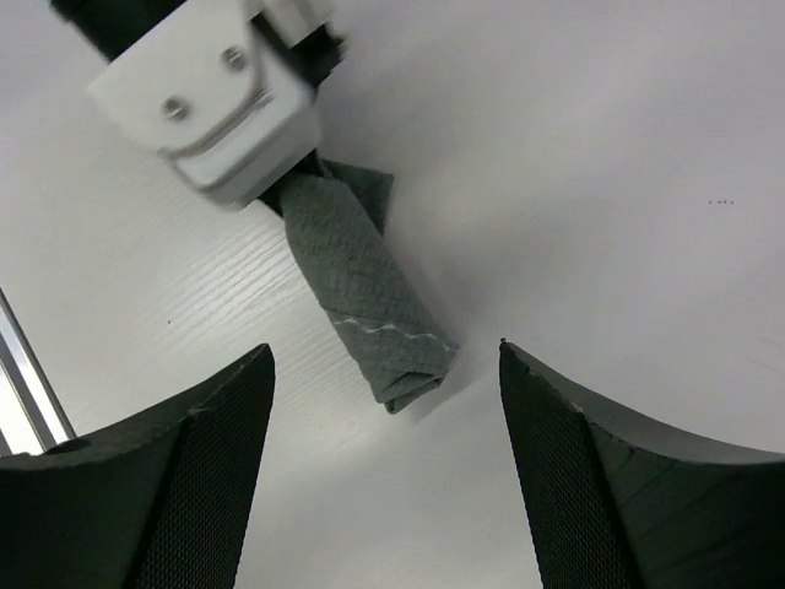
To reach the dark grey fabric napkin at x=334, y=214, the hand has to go left.
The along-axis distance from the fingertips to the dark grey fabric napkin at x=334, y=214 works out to 0.122 m.
